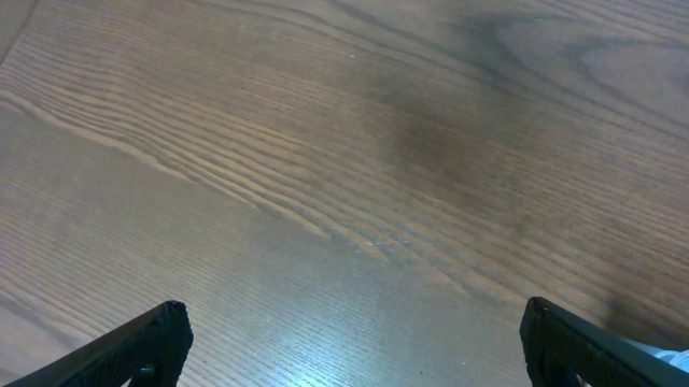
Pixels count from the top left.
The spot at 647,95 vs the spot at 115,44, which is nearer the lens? the spot at 647,95
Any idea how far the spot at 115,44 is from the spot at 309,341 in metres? 0.398 meters
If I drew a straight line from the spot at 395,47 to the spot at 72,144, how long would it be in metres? 0.370 meters
